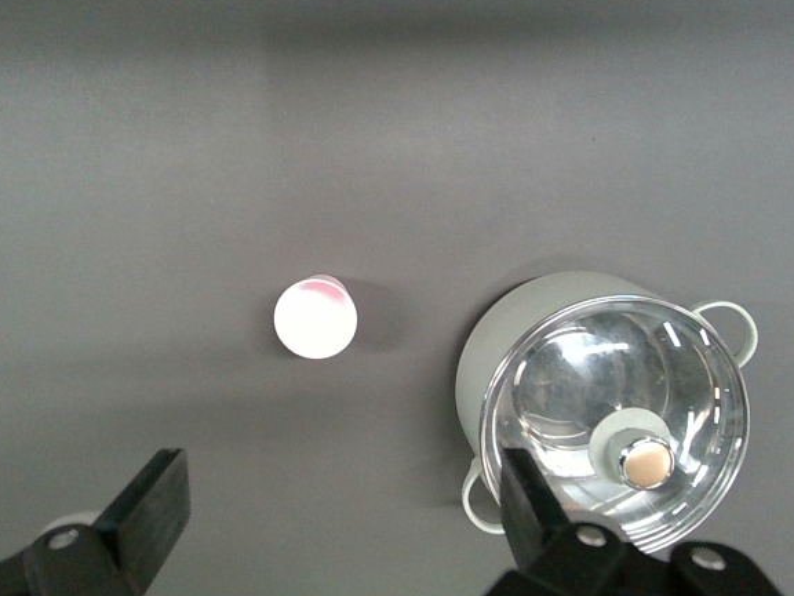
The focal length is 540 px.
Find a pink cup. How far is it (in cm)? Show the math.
Pixel: (314, 319)
Edge pixels: (279, 337), (352, 301)
Apparent span = √((352 - 279)² + (337 - 301)²) = 81 px
True span ≈ 7.5 cm
Depth = focal length × true span / apparent span = 540 × 7.5 / 81 = 50.0 cm
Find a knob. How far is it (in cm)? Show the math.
Pixel: (645, 462)
Edge pixels: (619, 462), (673, 462)
Apparent span = 673 - 619 = 54 px
True span ≈ 4.3 cm
Depth = focal length × true span / apparent span = 540 × 4.3 / 54 = 43.0 cm
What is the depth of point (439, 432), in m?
0.608
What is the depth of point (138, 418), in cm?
59.9
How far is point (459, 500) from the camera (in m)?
0.622
